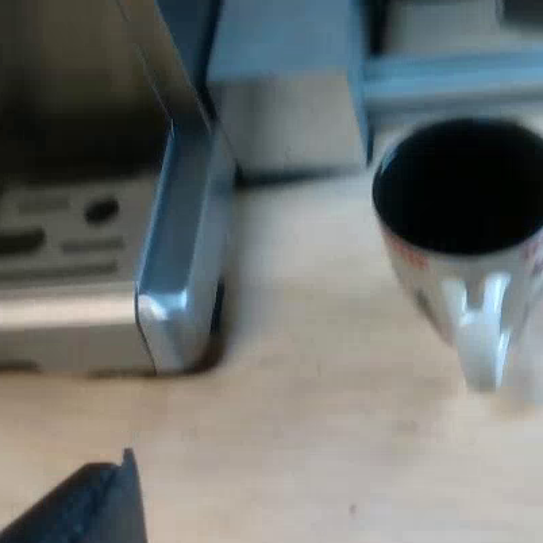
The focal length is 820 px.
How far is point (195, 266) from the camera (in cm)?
42.3
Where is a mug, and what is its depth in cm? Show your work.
Pixel: (470, 230)
Endpoints: (456, 352), (476, 118)
Apparent size = sqrt((476 - 456)^2 + (352 - 118)^2) = 235 px
Physical size: about 10.7 cm
Depth = focal length * physical size / apparent size = 820 * 10.7 / 235 = 37.3 cm
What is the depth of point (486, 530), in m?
0.371
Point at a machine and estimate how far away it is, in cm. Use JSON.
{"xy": [180, 270], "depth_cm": 41.8}
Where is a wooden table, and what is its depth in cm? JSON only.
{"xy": [322, 446], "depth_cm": 40.8}
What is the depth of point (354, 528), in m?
0.381
